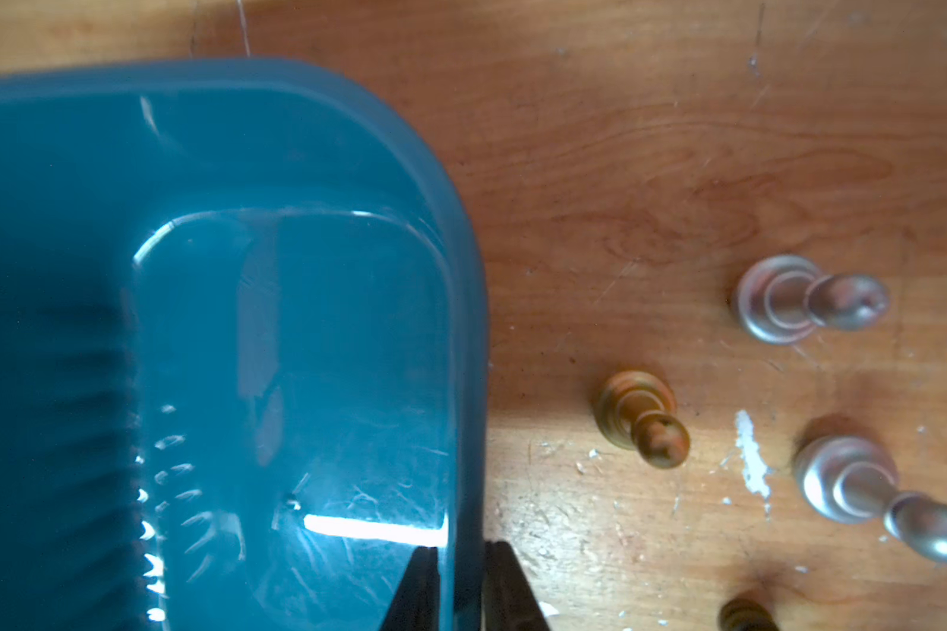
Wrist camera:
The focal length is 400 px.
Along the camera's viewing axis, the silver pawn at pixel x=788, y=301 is 0.112 m out.
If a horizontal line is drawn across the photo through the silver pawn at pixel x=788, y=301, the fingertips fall below it.
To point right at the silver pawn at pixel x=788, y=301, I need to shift 0.091 m to the right and 0.047 m up.
